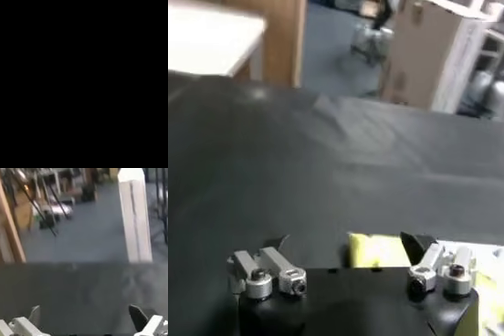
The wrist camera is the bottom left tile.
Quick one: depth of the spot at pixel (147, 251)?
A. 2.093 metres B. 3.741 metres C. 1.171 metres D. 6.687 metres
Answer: C. 1.171 metres
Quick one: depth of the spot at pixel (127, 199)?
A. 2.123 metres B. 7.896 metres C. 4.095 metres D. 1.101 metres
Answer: D. 1.101 metres
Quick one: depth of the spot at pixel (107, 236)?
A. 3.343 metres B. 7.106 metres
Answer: A. 3.343 metres
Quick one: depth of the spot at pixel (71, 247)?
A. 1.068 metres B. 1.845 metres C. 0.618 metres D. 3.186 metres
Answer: D. 3.186 metres
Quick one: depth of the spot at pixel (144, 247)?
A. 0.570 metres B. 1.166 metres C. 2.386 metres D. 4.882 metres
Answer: B. 1.166 metres
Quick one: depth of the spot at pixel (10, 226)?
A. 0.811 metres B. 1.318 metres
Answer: B. 1.318 metres
